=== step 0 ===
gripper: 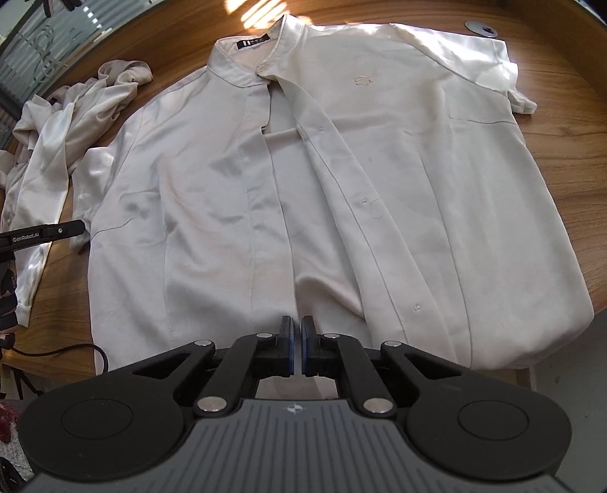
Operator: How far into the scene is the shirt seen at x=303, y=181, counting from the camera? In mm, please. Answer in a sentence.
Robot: Relative to the camera, the shirt seen at x=303, y=181 sits at a depth of 249 mm.
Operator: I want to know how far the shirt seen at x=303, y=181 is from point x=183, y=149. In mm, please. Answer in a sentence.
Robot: Measured point to point, the shirt seen at x=303, y=181 and point x=183, y=149 are 170 mm apart.
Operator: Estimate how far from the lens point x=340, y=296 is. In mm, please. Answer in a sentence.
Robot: The estimated depth of point x=340, y=296 from the camera is 203 mm.
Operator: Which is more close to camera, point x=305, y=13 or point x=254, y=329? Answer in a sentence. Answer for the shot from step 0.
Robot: For point x=305, y=13 versus point x=254, y=329, closer to the camera is point x=254, y=329.
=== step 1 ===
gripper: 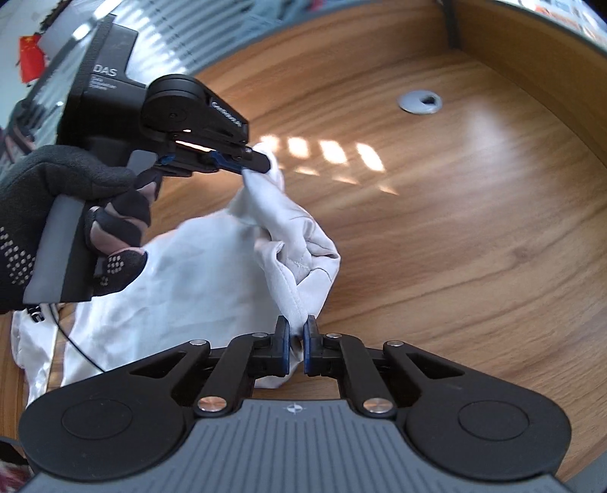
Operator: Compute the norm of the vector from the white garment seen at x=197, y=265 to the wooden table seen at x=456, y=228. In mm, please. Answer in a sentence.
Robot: Going straight from the white garment seen at x=197, y=265 to the wooden table seen at x=456, y=228 covers 256 mm.
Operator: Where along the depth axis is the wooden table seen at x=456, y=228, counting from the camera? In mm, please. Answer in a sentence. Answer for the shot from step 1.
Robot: From the lens, the wooden table seen at x=456, y=228 is about 217 mm away.
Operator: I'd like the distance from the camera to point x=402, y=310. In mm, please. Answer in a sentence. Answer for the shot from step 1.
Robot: Relative to the camera, point x=402, y=310 sits at a depth of 205 mm.
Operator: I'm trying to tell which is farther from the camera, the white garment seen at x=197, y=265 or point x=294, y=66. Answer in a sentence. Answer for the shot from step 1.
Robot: Of the white garment seen at x=197, y=265 and point x=294, y=66, the one sitting further away is point x=294, y=66.
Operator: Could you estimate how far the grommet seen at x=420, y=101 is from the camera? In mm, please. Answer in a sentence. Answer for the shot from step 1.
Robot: The estimated depth of the grommet seen at x=420, y=101 from the camera is 317 mm.
